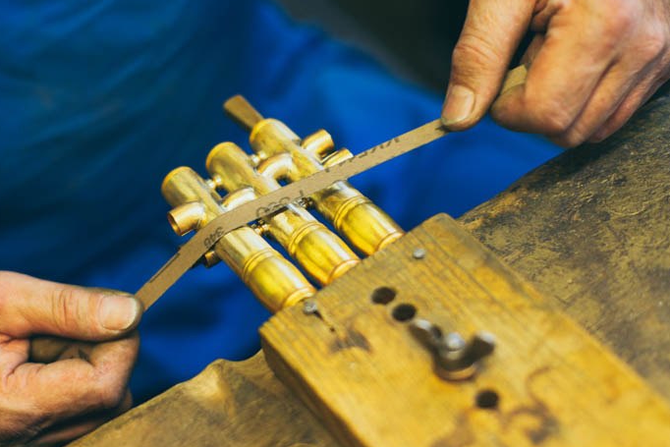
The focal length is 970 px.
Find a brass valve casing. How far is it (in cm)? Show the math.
Location: (284, 221)
Edges: (213, 148), (343, 272)
Apparent size = √((343 − 213)² + (272 − 148)²) = 180 px
True size ≈ 7.9 cm
Depth = focal length × true size / apparent size = 970 × 7.9 / 180 = 42.6 cm
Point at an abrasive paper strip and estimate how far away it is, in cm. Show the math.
Location: (277, 205)
Edges: (136, 294), (439, 123)
Apparent size = √((439 − 136)² + (294 − 123)²) = 348 px
True size ≈ 15.7 cm
Depth = focal length × true size / apparent size = 970 × 15.7 / 348 = 43.8 cm
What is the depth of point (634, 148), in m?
0.469
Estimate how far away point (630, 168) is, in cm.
46.0
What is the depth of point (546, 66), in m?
0.437
